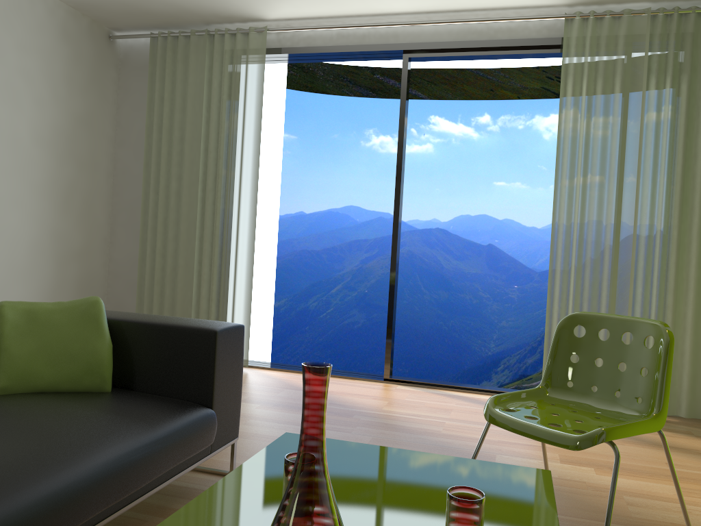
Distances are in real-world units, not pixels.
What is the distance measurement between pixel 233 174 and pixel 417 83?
673 cm

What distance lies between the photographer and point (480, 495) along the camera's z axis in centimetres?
122

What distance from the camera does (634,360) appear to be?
2162mm

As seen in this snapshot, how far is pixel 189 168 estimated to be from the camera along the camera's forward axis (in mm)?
4738

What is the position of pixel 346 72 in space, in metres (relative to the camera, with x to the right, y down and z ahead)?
(-0.07, -3.33, 10.61)

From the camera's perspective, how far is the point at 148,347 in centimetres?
232

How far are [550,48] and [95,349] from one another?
3.53 m

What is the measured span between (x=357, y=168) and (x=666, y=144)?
7.13 meters

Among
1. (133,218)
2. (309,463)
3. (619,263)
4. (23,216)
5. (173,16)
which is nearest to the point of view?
(309,463)

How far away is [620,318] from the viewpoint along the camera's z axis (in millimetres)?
2252

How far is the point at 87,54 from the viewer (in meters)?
4.71

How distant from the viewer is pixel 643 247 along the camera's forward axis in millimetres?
3870

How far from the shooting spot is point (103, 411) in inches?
77.0

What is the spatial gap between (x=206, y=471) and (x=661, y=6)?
387 centimetres

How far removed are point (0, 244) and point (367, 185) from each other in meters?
7.23

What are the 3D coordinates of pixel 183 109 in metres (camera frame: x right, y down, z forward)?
(-1.31, -1.21, 4.78)

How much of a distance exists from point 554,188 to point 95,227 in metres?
3.53

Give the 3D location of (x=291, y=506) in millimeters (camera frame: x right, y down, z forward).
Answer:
(-93, 381, 950)

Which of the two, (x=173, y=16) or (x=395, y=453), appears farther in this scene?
(x=173, y=16)

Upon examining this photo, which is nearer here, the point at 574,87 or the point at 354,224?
the point at 574,87

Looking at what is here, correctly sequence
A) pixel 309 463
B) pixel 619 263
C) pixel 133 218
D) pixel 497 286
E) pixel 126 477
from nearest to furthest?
pixel 309 463, pixel 126 477, pixel 619 263, pixel 133 218, pixel 497 286

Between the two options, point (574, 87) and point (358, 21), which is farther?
point (358, 21)

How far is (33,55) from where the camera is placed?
13.8 ft
